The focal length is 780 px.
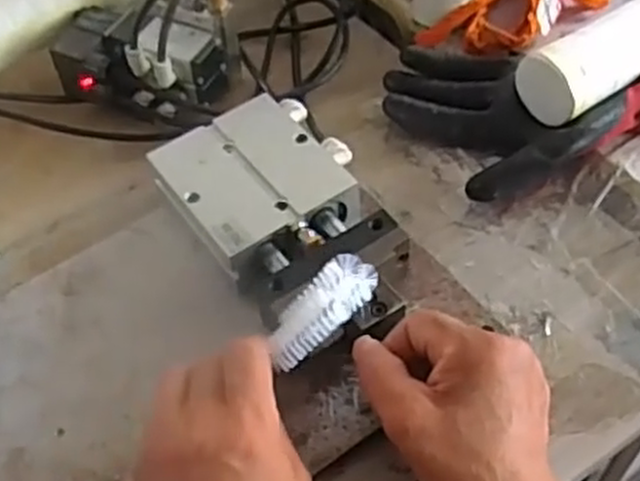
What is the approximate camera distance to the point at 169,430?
365 millimetres

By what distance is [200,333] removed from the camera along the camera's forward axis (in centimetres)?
48.0

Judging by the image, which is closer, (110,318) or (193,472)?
(193,472)

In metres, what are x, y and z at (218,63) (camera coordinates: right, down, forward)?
(-0.077, -0.132, 0.605)

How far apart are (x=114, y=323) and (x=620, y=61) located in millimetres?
380

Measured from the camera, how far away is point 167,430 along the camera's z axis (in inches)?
14.41

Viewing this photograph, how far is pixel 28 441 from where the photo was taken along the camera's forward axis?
0.445 m

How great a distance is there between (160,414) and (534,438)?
0.607ft

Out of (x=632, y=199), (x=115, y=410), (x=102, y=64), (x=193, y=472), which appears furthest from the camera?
(x=102, y=64)

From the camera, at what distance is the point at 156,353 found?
473mm

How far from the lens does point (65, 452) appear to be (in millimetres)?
437

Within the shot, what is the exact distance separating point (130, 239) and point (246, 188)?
0.095 meters

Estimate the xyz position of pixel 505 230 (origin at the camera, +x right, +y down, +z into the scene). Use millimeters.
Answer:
(125, -5, 526)

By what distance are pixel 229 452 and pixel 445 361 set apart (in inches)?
4.43

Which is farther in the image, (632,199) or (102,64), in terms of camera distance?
(102,64)

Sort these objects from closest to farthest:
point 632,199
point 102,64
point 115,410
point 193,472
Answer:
point 193,472
point 115,410
point 632,199
point 102,64

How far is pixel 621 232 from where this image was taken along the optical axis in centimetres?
50.7

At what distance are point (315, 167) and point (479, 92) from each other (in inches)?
5.81

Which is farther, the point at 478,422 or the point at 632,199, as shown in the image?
the point at 632,199

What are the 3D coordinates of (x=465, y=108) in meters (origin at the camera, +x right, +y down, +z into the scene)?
(0.105, -0.093, 0.571)

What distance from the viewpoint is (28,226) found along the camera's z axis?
1.870 ft

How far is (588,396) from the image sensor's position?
44.0cm

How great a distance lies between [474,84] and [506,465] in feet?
1.028
